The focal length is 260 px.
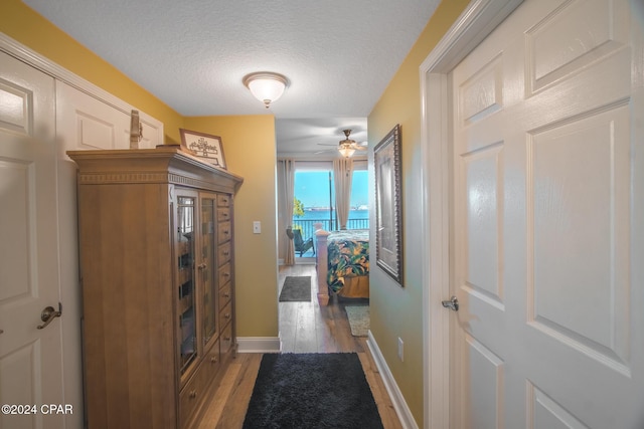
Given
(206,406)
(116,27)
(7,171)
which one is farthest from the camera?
(206,406)

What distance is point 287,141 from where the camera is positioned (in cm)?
500

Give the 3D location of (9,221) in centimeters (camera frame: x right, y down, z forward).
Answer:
(-135, 3, 114)

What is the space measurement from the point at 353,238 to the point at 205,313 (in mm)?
2486

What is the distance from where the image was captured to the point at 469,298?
1172 millimetres

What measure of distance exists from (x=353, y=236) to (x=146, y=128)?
9.93 ft

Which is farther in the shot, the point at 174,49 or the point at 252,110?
the point at 252,110

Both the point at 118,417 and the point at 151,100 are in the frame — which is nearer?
the point at 118,417

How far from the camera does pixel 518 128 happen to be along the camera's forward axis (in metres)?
0.87

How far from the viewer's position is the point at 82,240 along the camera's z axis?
1387 mm

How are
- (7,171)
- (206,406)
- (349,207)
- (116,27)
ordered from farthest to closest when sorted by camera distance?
(349,207) → (206,406) → (116,27) → (7,171)

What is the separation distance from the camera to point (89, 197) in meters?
1.39

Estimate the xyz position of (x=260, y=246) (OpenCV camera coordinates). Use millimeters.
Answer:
(-628, 327, 2682)

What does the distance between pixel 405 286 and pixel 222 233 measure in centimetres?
154

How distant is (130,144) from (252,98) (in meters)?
0.99

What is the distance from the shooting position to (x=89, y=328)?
4.64 feet

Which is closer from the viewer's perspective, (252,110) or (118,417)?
(118,417)

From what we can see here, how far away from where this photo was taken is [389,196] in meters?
1.95

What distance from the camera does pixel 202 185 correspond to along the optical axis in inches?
71.9

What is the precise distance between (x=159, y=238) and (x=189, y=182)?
408 millimetres

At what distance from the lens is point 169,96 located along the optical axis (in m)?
2.17

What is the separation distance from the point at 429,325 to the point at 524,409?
0.49 m

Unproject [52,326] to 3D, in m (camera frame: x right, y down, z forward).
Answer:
(-1.33, 0.55, 1.30)
